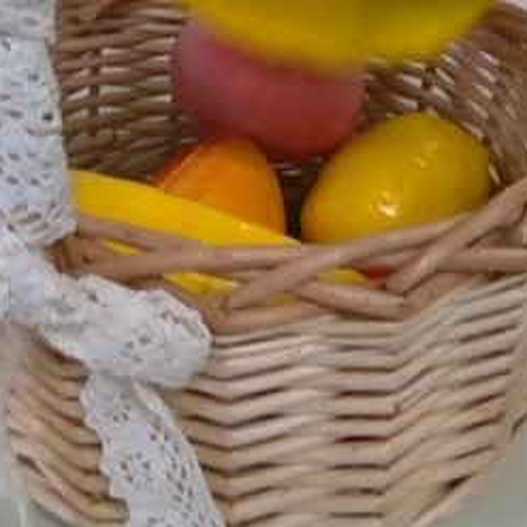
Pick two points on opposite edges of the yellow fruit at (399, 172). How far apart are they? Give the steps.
Real span ≈ 5.6 cm
Opposite edges: (312, 191), (487, 154)
Span in pixels = √((487 - 312)² + (191 - 154)²) = 179 px
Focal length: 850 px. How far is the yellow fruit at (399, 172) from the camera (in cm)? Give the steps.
Distance from the camera = focal length × real span / span in pixels = 850 × 5.6 / 179 = 26.6 cm
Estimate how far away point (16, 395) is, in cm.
20.4
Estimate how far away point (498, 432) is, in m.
0.21
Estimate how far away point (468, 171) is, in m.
0.26
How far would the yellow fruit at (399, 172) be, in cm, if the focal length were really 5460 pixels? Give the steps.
Distance from the camera = focal length × real span / span in pixels = 5460 × 5.6 / 179 = 170.8 cm
